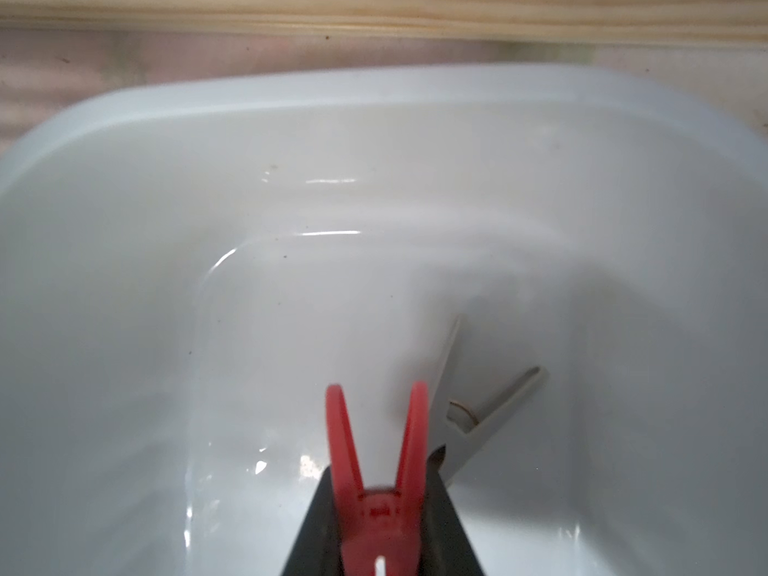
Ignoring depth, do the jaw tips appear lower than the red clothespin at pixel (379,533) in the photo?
No.
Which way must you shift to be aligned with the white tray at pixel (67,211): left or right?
Pretty sure it's left.
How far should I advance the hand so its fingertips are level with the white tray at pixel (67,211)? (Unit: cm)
The white tray at pixel (67,211) is 1.0 cm ahead.
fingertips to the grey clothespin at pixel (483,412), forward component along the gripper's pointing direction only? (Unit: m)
0.022 m in the pointing direction.
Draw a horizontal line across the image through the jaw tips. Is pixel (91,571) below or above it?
Pixel (91,571) appears below the jaw tips in the image.
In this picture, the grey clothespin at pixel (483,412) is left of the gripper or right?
Looks like right.
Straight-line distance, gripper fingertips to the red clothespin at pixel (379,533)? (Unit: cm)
About 2.3 cm straight-line.
